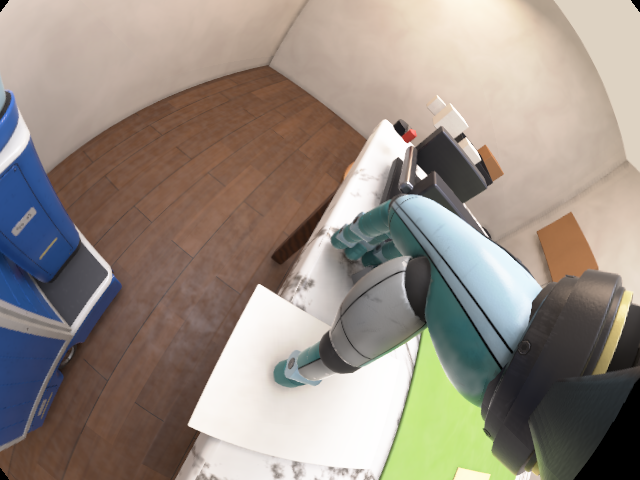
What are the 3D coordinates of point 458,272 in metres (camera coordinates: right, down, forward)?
(0.044, 0.010, 0.066)

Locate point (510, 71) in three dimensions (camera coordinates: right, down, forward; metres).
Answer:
(1.494, -1.322, 1.080)

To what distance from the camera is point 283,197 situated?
1232 mm

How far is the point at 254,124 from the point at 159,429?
5.409 feet

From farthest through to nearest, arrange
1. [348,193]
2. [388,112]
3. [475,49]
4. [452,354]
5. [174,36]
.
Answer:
[388,112] → [475,49] → [174,36] → [348,193] → [452,354]

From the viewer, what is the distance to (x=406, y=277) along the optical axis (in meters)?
0.09

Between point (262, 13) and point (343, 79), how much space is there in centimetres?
91.2

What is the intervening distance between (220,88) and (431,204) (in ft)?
5.91

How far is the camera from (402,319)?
0.08 m

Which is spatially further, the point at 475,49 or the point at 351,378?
the point at 475,49

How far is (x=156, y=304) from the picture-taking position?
0.70 metres

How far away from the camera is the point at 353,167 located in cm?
39.4

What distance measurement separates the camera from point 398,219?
11.6 cm

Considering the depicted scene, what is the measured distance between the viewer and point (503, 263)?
0.06m

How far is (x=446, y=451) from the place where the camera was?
201 millimetres

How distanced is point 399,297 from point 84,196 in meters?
1.19

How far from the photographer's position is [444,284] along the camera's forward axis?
0.07 meters

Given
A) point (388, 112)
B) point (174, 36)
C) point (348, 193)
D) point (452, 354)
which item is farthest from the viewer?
point (388, 112)

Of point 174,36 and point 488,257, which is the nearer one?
point 488,257

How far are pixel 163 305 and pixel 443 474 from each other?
3.011ft

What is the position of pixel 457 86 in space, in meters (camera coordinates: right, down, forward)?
(1.106, -1.235, 1.397)

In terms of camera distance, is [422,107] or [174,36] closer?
[174,36]

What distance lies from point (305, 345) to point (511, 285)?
0.557ft
